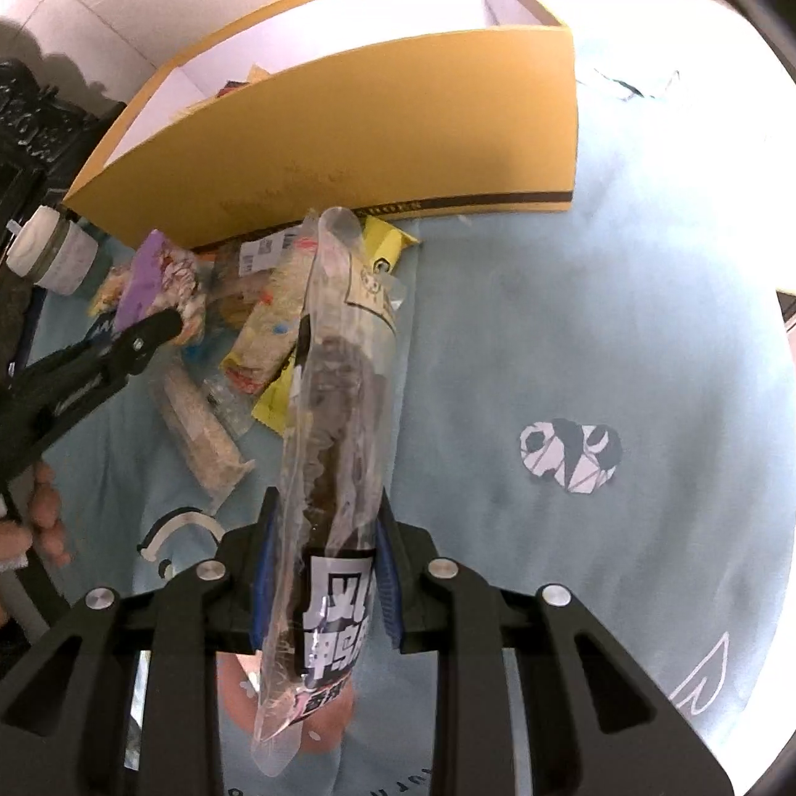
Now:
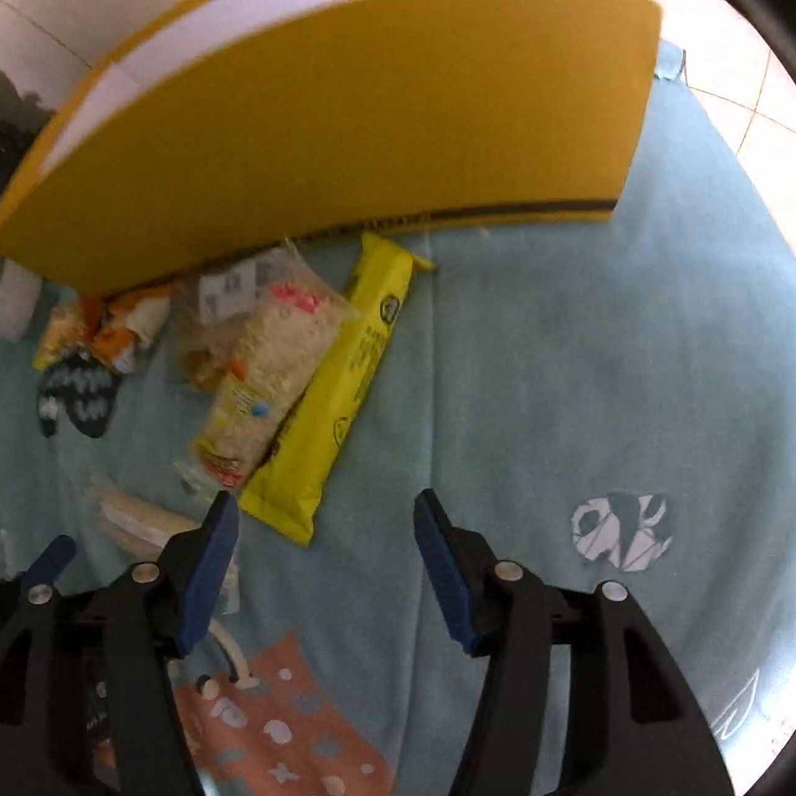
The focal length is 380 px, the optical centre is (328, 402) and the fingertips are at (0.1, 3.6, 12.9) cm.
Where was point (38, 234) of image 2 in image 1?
[107, 202]
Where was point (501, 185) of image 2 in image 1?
[474, 181]
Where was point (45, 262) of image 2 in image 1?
[112, 225]
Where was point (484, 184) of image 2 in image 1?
[460, 180]
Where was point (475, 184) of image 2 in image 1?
[453, 180]
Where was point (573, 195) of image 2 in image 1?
[535, 189]
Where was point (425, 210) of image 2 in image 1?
[415, 199]
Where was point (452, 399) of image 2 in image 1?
[426, 338]
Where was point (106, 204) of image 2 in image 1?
[171, 181]
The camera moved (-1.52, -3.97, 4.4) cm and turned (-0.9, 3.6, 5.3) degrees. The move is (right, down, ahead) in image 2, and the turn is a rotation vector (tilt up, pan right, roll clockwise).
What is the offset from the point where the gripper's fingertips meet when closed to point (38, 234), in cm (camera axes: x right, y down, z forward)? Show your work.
Same point in image 1: (107, 202)
Lens distortion: too large to triangulate
Estimated depth ≈ 16.7 cm
Right of the camera ≈ -18.0 cm
Down from the camera ≈ -10.4 cm
From the fingertips = (right, down, depth) - fingertips = (-18.0, -10.4, 16.7) - (0.1, 3.6, 12.9) = (-18.1, -14.0, 3.8) cm
If I closed now, would that point be between the fingertips? no
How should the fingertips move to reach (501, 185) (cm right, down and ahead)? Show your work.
Same point in image 1: (474, 181)
Lens distortion: noticeable, but triangulation still works here
With the camera's turn undone = (474, 181) rotated by (0.9, -3.6, -5.3) degrees = (428, 166)
Parallax in x = 428 - 501 = -73 px
Pixels from centre = 428 - 328 = 100 px
Depth = (focal length · move right - pixels from centre · move ahead) / parallax = (380 · (-1.52) - 100 · 4.4) / (-73) = (-577.6 - 440) / (-73) = -1017.6 / (-73) = 13.9 cm
Right of the camera ≈ 7.9 cm
Down from the camera ≈ -9.8 cm
From the fingertips = (right, down, depth) - fingertips = (7.9, -9.8, 13.9) - (0.1, 3.6, 12.9) = (7.8, -13.4, 1.0) cm
If I closed now, would that point be between the fingertips? no
